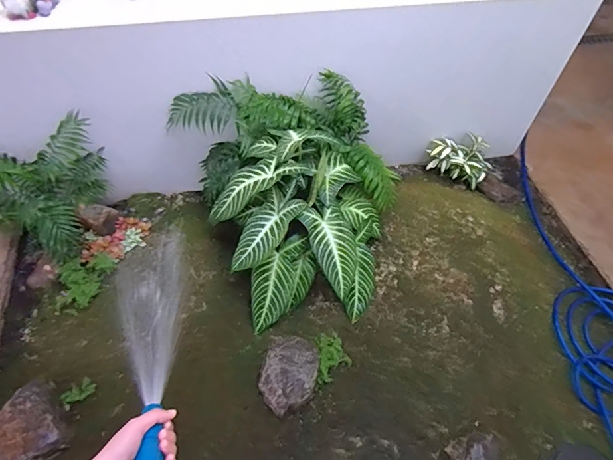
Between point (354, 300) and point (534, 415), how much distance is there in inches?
26.93

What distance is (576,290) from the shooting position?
1564 millimetres

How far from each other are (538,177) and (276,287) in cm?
136.9

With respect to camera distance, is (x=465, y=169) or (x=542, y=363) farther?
(x=465, y=169)

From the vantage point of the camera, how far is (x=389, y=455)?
4.058 ft

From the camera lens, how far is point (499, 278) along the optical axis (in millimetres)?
1419

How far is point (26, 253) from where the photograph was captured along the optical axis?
5.265ft

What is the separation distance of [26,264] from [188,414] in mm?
923

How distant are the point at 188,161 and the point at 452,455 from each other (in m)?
1.449

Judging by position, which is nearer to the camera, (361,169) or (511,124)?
(361,169)

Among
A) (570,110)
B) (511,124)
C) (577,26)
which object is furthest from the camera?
(570,110)

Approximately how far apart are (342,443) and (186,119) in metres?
1.209

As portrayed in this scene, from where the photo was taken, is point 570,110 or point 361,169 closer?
point 361,169

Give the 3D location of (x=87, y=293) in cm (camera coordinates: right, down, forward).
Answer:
(-79.6, 23.0, 147.6)

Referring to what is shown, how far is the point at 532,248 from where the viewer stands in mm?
1663

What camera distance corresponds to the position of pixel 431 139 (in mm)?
1834

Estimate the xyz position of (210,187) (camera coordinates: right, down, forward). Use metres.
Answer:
(-0.371, -0.165, 1.581)

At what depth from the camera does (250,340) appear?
4.525 feet

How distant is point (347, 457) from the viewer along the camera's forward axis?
1242mm

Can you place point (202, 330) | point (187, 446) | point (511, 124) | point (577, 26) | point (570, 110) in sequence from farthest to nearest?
point (570, 110) > point (511, 124) > point (577, 26) > point (202, 330) > point (187, 446)

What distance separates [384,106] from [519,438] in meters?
1.294

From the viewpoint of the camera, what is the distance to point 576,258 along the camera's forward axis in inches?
66.17

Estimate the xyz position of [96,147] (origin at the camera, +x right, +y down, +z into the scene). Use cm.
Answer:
(-78.5, -30.6, 152.0)
